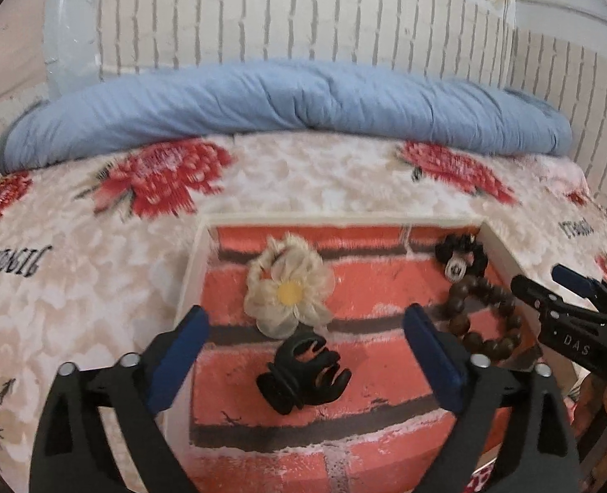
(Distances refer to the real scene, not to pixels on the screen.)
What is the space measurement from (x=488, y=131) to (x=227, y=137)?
671 mm

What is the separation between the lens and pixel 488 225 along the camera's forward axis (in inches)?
10.20

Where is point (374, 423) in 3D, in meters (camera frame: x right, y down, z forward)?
(0.046, 0.117, 0.135)

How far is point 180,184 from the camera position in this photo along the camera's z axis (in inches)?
12.94

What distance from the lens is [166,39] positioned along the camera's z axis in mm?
569

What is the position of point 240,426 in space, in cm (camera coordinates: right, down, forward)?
(-3.9, 11.4, 12.9)

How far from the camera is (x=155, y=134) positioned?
0.425 metres

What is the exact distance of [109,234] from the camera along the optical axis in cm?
24.1

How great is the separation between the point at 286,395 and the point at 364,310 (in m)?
0.099

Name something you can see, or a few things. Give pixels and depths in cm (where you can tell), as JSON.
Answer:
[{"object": "white tray", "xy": [192, 273], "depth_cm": 18.2}, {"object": "brown bead bracelet", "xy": [483, 318]}, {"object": "silver charm", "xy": [455, 271], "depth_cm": 22.7}, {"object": "cream flower hair tie", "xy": [287, 293]}, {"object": "rolled blue duvet", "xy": [296, 102], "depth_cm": 45.5}, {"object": "white brick wall", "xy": [304, 18], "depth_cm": 61.7}]

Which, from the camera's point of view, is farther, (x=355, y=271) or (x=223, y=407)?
(x=355, y=271)

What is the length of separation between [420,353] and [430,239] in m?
0.213

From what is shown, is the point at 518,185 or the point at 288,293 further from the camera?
the point at 518,185

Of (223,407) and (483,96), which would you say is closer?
(223,407)

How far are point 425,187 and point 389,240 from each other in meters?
0.166

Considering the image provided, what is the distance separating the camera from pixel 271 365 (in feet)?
0.440

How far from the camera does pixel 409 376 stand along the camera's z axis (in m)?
0.160

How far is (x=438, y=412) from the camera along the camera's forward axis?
0.451 feet
